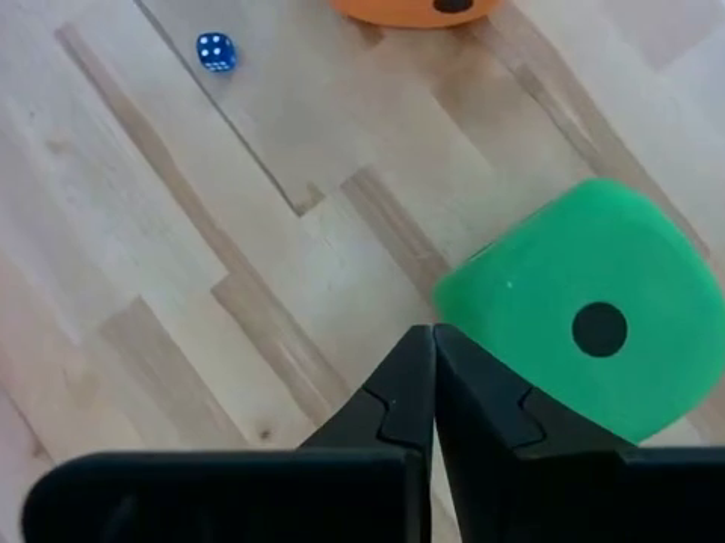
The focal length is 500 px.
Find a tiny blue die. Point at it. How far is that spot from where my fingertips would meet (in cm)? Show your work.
Where the fingertips would meet: pixel (441, 353), depth ≈ 10.9 cm
Tiny blue die: pixel (215, 52), depth ≈ 23.3 cm
Ahead = object depth - fingertip depth = 23.3 - 10.9 = 12.4 cm
Right of the fingertips ≈ -9.5 cm
Down from the fingertips ≈ -12.2 cm
Distance = √(ahead² + right² + down²) = √(12.4² + (-9.5)² + (-12.2)²) = 19.8 cm
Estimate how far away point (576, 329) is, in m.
0.15
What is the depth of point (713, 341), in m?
0.15
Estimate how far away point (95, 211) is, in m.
0.25
